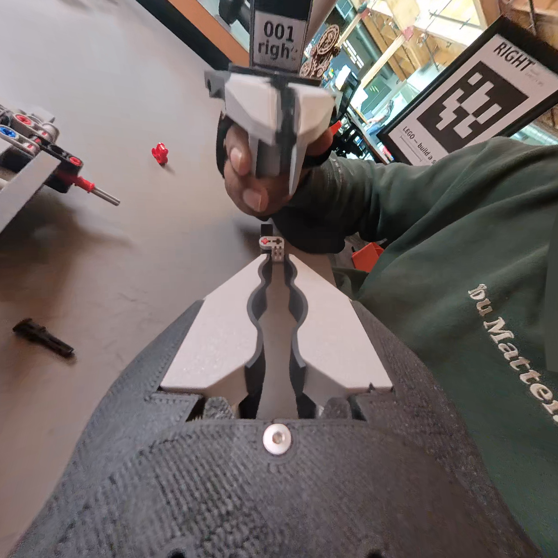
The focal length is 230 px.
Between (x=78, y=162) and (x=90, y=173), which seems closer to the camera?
(x=78, y=162)

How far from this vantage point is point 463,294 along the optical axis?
234 mm

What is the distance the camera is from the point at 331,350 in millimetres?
75

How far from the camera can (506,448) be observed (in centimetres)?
17.4

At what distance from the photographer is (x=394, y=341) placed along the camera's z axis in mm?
78

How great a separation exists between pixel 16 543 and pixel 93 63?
37.3 cm

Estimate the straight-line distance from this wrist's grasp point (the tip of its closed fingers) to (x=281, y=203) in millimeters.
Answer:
71

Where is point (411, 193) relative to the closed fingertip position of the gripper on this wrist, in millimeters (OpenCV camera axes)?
(185, -105, 174)

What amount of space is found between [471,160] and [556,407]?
274mm

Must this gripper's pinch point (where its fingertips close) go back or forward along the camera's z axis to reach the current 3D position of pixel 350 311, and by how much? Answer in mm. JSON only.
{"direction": "back", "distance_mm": 62}

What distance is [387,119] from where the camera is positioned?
4.502 metres

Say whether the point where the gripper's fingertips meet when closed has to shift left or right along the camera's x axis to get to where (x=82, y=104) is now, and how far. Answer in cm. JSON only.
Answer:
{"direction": "left", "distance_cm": 17.4}

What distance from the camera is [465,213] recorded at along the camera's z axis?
28.4 cm

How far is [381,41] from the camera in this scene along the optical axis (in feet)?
15.251

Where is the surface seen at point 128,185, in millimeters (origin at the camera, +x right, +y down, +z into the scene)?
(-125, -78, 194)

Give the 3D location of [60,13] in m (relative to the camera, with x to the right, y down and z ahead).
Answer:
(-0.235, -0.286, 0.252)

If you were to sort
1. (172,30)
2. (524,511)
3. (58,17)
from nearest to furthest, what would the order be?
1. (524,511)
2. (58,17)
3. (172,30)

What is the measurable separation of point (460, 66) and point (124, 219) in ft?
2.666

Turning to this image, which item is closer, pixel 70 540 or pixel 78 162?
pixel 70 540

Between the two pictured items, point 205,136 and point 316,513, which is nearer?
point 316,513

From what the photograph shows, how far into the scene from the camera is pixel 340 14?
14.558 feet

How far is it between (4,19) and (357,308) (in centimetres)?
36.7

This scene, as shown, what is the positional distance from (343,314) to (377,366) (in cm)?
2.4

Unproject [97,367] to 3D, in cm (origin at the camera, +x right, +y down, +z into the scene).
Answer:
(-9.4, 4.6, 12.1)

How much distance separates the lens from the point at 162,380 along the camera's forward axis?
6.6 centimetres

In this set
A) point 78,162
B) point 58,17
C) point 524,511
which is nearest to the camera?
point 78,162

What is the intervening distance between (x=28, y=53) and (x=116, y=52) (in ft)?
0.395
